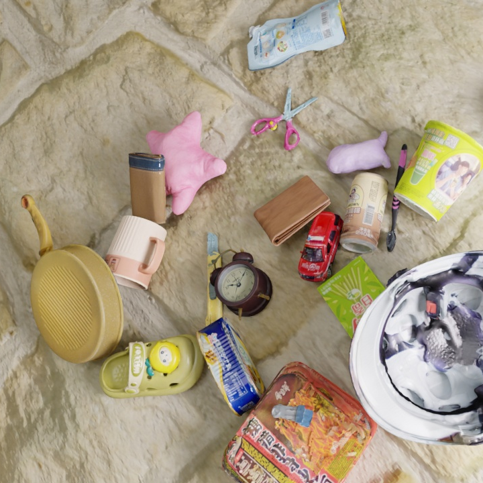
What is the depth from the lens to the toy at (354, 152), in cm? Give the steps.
Edges: (326, 163), (388, 156)
True size parallel to the image plane ≈ 10.2 cm
Size in pixels = sqrt((388 - 326)^2 + (163 - 156)^2) = 62 px
Focal length ≈ 620 px
Depth = focal length * true size / size in pixels = 620 * 10.2 / 62 = 102.0 cm
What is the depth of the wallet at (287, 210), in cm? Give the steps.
Edges: (264, 231), (322, 190)
True size parallel to the image plane ≈ 11.5 cm
Size in pixels = sqrt((322 - 264)^2 + (231 - 190)^2) = 71 px
Depth = focal length * true size / size in pixels = 620 * 11.5 / 71 = 100.4 cm
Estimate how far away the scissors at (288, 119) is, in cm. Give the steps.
Edges: (311, 97), (289, 150)
True size parallel to the image plane ≈ 10.1 cm
Size in pixels = sqrt((311 - 289)^2 + (150 - 97)^2) = 57 px
Depth = focal length * true size / size in pixels = 620 * 10.1 / 57 = 109.9 cm
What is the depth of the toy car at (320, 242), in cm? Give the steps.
Edges: (331, 212), (308, 281)
True size parallel to the image plane ≈ 11.3 cm
Size in pixels = sqrt((331 - 308)^2 + (281 - 212)^2) = 73 px
Depth = focal length * true size / size in pixels = 620 * 11.3 / 73 = 96.0 cm
